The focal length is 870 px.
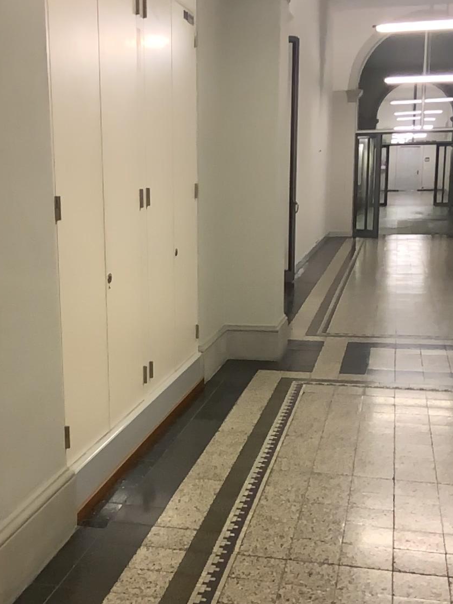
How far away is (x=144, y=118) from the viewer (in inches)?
185

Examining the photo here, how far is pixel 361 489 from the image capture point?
413cm

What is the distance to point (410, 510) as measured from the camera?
389 centimetres

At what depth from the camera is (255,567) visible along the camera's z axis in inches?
131

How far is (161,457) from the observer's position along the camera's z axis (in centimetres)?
463

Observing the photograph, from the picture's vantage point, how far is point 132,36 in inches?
176

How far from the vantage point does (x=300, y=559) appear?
3409 mm
